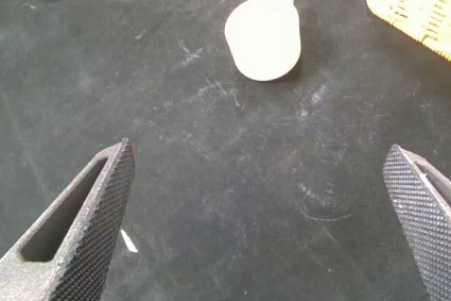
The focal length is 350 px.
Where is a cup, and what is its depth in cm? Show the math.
Position in the image: (265, 40)
Endpoints: (231, 50), (299, 25)
Size in pixels = √((299 − 231)² + (50 − 25)²) = 72 px
Actual size ≈ 5.4 cm
Depth = focal length × actual size / size in pixels = 350 × 5.4 / 72 = 26.3 cm
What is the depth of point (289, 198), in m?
0.243
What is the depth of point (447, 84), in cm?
24.4
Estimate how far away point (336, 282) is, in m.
0.215
